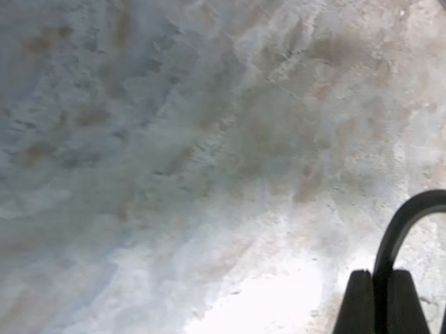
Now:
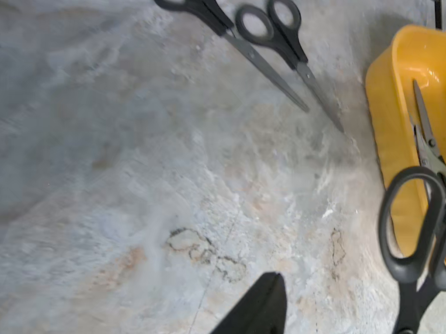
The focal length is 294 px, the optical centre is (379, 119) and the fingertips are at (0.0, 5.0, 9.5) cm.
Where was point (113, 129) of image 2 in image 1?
[312, 147]
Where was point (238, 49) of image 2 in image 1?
out of view
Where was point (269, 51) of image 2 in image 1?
out of view
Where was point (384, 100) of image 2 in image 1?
out of view
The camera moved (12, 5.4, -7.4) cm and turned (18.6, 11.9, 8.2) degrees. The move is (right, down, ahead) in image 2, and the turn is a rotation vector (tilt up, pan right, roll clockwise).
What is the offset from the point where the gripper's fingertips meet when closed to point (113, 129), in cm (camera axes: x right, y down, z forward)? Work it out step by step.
Same point in image 1: (312, 147)
Lens distortion: small
Without the rotation = (312, 147) rotated by (-18.6, -11.9, -8.2) degrees = (246, 273)
Parallax in y = 273 - 129 = 144 px
Pixels from centre = 273 - 119 = 154 px
Depth = (focal length * move down - pixels from centre * move ahead) / parallax = (294 * 5.4 - 154 * (-7.4)) / 144 = (1587.6 - (-1139.6)) / 144 = 2727.2 / 144 = 18.9 cm
Right of the camera = (x - centre x) * depth / focal length = (113 - 379) * 18.9 / 294 = -17.1 cm
Down from the camera = (y - centre y) * depth / focal length = (129 - 119) * 18.9 / 294 = 0.6 cm
Offset = (right, down, depth) - fingertips = (-17.1, 0.6, 18.9) - (0.0, 5.0, 9.5) = (-17.1, -4.4, 9.4) cm
Would the fingertips close on that exact spot? no
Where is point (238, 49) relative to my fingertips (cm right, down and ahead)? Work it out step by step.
Same point in image 1: out of view, so can't triangulate
Depth by eye ~ 25.3 cm
Right of the camera ~ -12.2 cm
Down from the camera ~ -5.6 cm
Offset = (right, down, depth) - fingertips = (-12.2, -5.6, 25.3) - (0.0, 5.0, 9.5) = (-12.2, -10.6, 15.8) cm
Would the fingertips close on that exact spot? no
